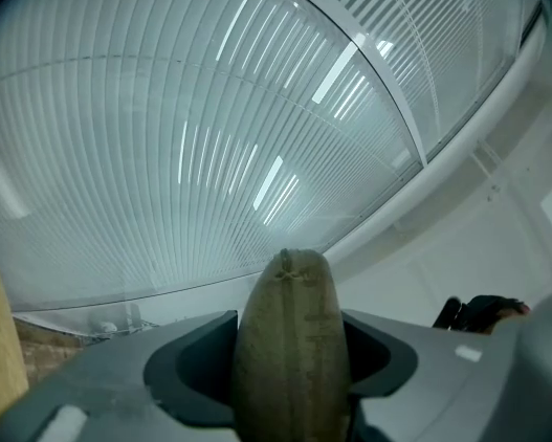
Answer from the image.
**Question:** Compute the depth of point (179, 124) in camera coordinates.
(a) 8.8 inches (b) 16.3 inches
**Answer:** a

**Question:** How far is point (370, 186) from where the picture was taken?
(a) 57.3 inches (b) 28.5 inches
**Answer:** b

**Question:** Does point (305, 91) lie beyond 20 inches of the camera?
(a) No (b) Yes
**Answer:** a

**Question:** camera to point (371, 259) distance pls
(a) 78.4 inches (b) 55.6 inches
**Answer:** a

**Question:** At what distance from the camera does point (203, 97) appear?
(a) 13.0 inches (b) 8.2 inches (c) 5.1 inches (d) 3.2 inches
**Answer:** b

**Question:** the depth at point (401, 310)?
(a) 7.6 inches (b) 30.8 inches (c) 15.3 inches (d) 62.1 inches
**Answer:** d

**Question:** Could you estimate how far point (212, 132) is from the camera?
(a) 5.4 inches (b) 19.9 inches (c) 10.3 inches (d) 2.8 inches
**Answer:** c

